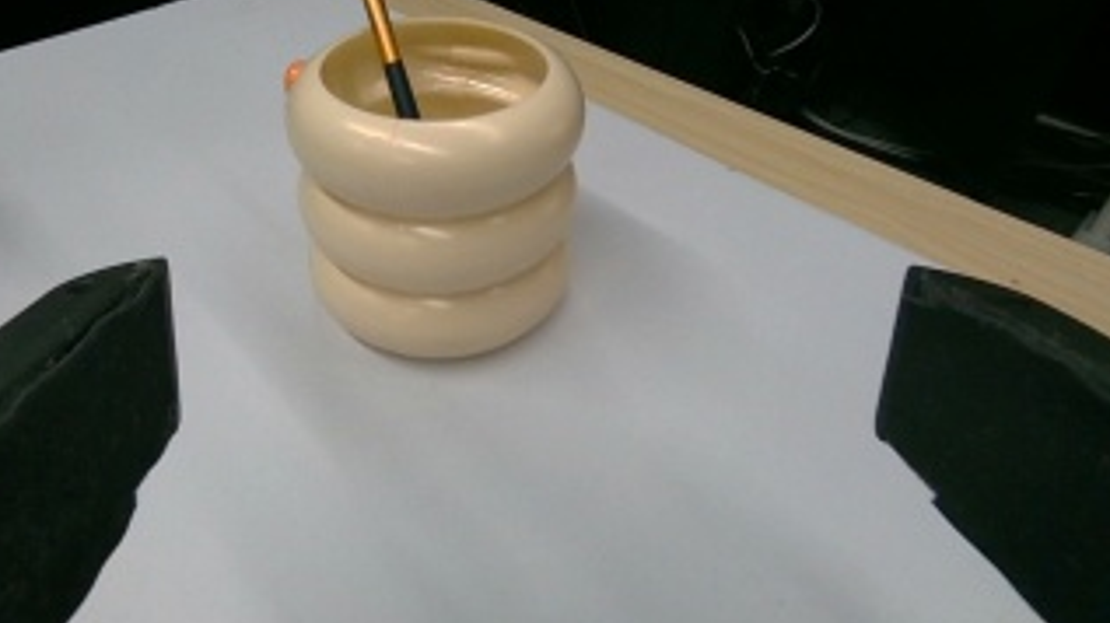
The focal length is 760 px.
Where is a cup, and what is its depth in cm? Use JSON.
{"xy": [439, 190], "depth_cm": 22.9}
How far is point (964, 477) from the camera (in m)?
0.075
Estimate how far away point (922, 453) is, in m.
0.080
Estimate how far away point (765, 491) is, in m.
0.236
